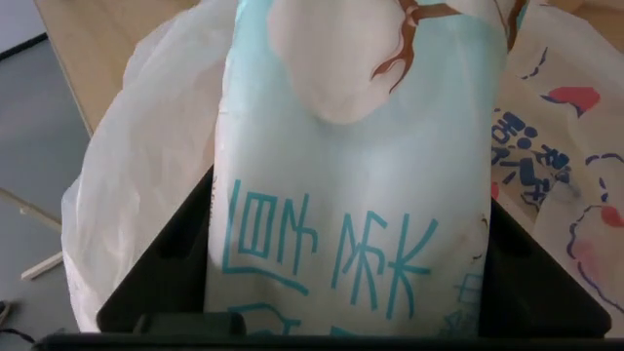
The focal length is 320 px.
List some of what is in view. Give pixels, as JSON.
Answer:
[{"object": "bag", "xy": [146, 167]}, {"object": "tissue pack", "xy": [352, 195]}]

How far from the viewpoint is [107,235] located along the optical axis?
0.388 feet

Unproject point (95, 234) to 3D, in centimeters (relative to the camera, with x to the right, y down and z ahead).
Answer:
(-8.0, 2.2, 11.6)

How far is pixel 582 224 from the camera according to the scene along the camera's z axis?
0.19 m

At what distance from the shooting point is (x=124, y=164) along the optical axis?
0.13 m

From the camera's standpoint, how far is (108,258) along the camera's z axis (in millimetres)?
115

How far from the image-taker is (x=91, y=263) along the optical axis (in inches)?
4.35

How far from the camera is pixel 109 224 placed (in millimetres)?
120

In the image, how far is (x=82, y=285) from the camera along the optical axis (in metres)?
0.11

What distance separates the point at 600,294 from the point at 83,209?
9.83 inches

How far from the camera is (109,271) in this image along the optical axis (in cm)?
11.3

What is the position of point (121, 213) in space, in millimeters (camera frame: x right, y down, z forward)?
(-75, 15, 124)
